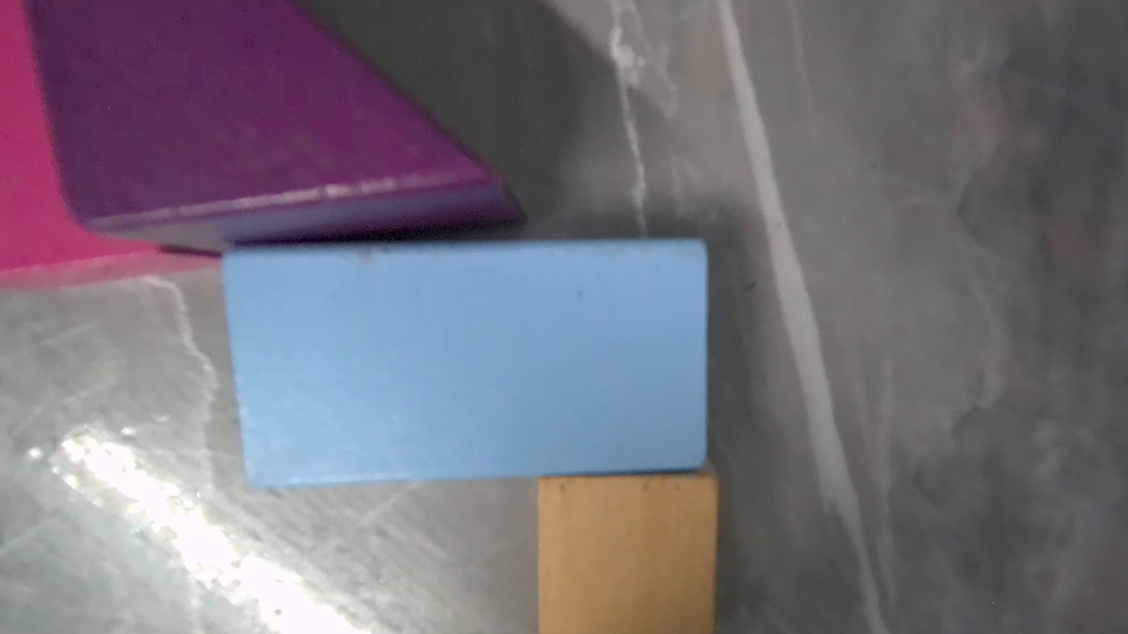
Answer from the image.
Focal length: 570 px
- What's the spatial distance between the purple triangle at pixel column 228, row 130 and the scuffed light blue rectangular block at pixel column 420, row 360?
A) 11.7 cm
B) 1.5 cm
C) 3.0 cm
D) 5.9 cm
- C) 3.0 cm
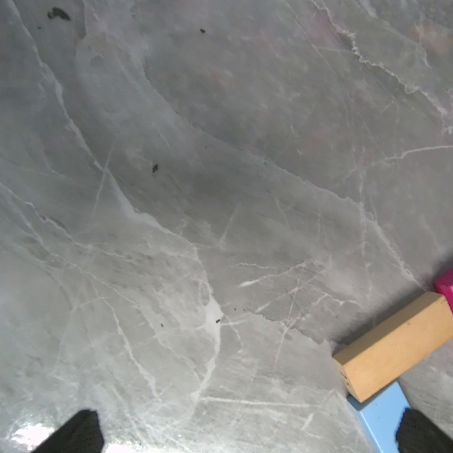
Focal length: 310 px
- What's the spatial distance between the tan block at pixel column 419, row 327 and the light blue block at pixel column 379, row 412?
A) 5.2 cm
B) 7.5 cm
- A) 5.2 cm
